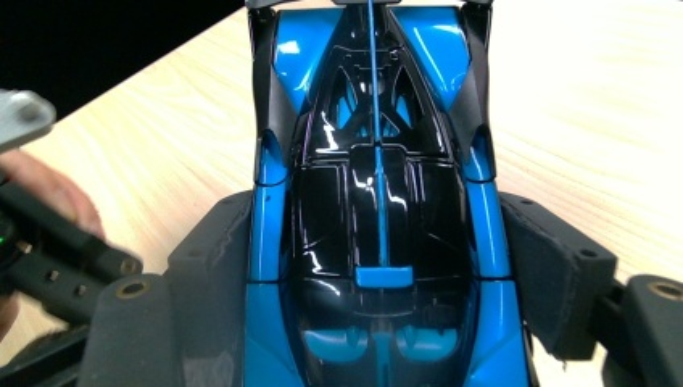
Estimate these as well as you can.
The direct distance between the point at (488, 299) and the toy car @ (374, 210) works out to 3.1 cm.
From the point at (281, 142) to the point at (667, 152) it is 27.1 cm.
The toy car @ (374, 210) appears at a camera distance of 7.9 cm.
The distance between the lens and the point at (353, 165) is 8.2 cm.
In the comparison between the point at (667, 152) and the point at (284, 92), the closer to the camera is the point at (284, 92).
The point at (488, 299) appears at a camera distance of 7.4 cm.
